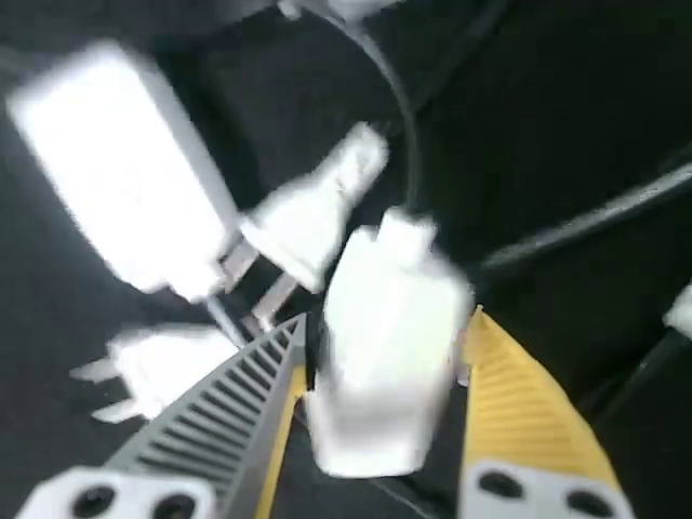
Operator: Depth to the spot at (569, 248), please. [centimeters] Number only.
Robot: 12
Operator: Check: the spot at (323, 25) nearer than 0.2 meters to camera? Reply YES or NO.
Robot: YES
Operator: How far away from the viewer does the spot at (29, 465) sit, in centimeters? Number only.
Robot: 14
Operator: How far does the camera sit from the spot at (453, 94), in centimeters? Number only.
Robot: 11
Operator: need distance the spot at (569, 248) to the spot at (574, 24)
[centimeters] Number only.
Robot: 5
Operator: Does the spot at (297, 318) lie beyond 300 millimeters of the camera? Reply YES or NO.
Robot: NO
